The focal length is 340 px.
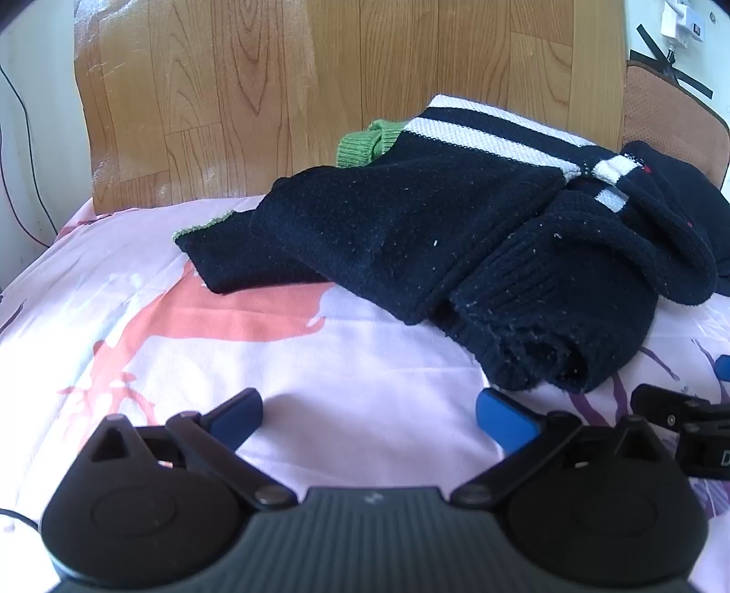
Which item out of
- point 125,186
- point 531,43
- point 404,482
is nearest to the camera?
point 404,482

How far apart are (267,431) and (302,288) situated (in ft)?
0.324

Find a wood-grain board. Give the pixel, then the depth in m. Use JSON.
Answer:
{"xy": [274, 91], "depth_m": 0.262}

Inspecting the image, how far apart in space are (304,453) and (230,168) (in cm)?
29.8

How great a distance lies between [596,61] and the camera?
0.213 meters

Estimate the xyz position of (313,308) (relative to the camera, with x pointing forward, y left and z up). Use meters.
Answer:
(0.195, 0.033, 0.002)

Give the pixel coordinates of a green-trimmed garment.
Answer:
(361, 144)

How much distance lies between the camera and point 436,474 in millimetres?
122

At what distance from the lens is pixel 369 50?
0.237 metres

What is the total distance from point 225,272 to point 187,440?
146mm

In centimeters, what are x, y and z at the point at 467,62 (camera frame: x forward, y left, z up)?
(23.8, -8.8, 22.5)

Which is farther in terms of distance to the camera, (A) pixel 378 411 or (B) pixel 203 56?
(B) pixel 203 56

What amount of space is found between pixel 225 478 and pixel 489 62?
344 millimetres

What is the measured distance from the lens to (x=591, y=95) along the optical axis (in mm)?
236

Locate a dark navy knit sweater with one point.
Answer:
[411,237]

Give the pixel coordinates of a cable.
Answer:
[28, 131]

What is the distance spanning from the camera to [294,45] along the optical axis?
23.4cm

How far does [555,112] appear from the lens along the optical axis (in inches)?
10.04

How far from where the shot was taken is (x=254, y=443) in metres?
0.127

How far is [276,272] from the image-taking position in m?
0.202

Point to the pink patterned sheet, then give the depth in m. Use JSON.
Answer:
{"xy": [137, 329], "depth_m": 0.174}

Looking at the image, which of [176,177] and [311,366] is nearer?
[311,366]
